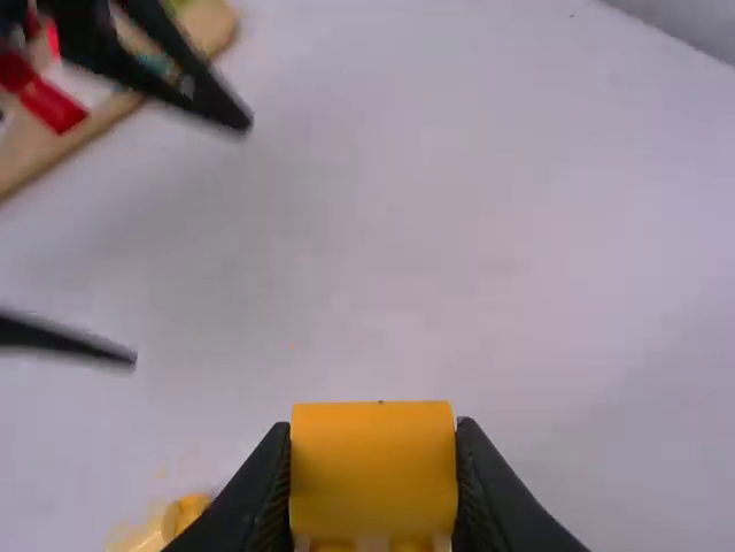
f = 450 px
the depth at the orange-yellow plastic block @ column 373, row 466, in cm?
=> 8.4 cm.
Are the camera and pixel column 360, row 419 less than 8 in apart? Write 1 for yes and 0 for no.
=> 1
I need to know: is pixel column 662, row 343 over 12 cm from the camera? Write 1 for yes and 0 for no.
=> 1
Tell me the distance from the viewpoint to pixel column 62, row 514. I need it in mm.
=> 244 mm.
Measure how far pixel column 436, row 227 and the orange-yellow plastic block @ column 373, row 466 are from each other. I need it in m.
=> 0.197 m.
